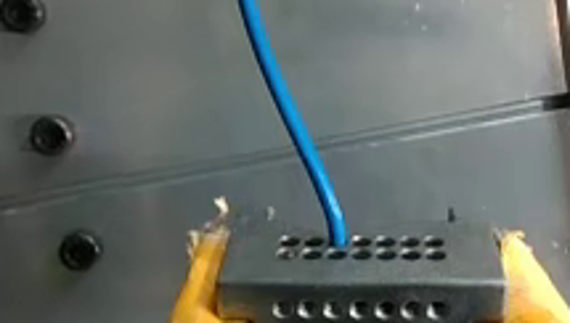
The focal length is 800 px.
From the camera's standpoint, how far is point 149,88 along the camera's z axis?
7.92 inches

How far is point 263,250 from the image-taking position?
12.0cm

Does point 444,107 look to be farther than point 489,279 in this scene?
Yes

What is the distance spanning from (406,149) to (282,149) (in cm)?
3.2

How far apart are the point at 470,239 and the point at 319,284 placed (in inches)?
0.99

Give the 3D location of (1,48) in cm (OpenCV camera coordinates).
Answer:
(-6.9, -2.7, 20.1)

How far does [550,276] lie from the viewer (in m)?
0.205

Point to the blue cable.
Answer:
[266,54]

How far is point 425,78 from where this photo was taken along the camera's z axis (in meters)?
0.197

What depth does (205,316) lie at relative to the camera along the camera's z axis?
11.4 centimetres

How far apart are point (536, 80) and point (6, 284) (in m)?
0.145

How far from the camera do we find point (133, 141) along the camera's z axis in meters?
0.204

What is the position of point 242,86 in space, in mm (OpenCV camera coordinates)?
(-11, -19, 200)

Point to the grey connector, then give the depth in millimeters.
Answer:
[353, 279], 112 millimeters

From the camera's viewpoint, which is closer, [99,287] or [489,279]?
[489,279]

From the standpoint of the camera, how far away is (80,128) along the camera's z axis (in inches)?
8.02

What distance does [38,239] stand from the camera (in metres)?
0.209
